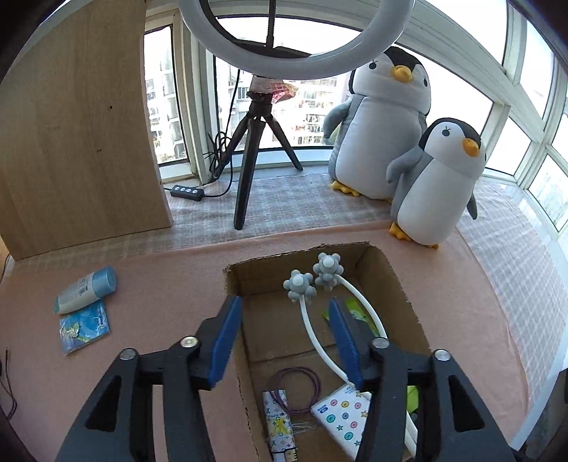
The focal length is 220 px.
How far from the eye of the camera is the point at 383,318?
0.706 feet

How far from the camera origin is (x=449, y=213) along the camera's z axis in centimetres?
24.7

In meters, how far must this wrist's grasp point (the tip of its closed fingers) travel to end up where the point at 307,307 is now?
0.126

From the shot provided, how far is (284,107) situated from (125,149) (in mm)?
294

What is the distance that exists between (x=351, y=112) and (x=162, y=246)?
372mm

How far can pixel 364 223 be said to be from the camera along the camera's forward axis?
342 mm

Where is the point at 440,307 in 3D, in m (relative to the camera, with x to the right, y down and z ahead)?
(0.225, 0.095, 0.248)

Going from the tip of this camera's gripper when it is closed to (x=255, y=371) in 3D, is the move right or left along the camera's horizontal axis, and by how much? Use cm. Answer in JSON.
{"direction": "left", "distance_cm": 3.0}

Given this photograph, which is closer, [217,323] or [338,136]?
[217,323]

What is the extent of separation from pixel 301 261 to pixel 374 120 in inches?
9.75

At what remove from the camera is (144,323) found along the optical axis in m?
0.222

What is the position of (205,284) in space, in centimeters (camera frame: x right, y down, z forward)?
(-10.2, 5.4, 26.4)

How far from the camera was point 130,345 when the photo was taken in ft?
0.655

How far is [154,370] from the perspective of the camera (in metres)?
0.061

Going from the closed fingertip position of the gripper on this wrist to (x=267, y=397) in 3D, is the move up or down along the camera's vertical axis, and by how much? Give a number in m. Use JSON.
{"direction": "down", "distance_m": 0.119}

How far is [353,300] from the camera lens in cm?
25.0

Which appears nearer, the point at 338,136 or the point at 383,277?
the point at 383,277

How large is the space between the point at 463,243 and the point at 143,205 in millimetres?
578

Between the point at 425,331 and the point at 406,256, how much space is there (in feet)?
0.400

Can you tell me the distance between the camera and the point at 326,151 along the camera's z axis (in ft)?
1.480

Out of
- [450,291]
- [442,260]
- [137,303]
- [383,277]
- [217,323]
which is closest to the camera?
[217,323]

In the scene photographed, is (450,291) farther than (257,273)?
Yes

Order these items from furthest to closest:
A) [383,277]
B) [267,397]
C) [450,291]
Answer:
[450,291] > [383,277] > [267,397]

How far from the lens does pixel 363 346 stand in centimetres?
7.3

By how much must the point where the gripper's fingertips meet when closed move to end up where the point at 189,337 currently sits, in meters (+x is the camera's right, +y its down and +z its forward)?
(-0.037, 0.003, -0.056)

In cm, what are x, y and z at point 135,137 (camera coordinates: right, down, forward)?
(-20.1, -14.1, 21.8)

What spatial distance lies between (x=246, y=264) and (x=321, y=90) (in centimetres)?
36.2
